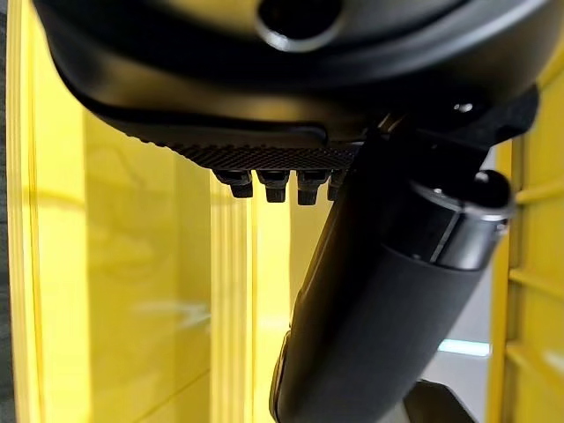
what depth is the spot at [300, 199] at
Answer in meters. 0.168 m
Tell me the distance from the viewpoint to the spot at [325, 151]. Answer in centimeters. 8.0 cm
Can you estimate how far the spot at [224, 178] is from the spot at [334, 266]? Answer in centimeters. 7.4 cm
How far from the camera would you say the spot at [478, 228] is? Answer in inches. 2.4 in
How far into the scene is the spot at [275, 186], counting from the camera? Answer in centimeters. 15.9 cm
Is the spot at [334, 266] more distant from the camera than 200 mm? no
